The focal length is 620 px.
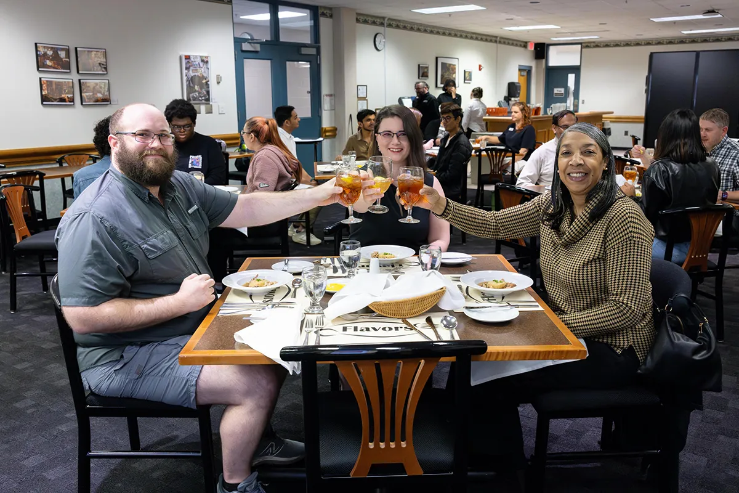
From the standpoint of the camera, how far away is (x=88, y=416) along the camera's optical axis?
194 cm

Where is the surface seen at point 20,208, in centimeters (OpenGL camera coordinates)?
(-231, 25, -412)

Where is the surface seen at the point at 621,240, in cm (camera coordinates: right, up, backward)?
(79, 2, -194)

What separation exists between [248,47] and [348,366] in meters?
8.44

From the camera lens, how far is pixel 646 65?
54.4 ft

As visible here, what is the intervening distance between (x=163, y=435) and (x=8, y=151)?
5.14 meters

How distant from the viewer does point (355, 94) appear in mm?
10750

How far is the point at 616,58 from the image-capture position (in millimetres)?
16969

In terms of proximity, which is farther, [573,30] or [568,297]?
[573,30]

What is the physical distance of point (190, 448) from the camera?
98.9 inches

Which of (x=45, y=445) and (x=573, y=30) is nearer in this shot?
(x=45, y=445)

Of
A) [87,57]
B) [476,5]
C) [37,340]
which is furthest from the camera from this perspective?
[476,5]

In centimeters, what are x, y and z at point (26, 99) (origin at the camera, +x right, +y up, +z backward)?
(-366, 156, -661)

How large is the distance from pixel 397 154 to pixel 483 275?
1046 millimetres

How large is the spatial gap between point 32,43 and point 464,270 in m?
6.21

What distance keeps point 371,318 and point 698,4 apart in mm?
10790

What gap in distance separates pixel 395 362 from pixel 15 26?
6718 mm

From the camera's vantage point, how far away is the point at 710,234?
329 centimetres

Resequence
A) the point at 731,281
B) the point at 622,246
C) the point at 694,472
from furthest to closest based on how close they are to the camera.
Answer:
the point at 731,281
the point at 694,472
the point at 622,246

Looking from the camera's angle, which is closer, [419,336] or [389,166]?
[419,336]

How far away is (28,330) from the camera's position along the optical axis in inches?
151

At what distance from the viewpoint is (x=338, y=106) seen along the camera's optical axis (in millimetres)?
10648

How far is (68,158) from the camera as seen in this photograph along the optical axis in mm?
6844
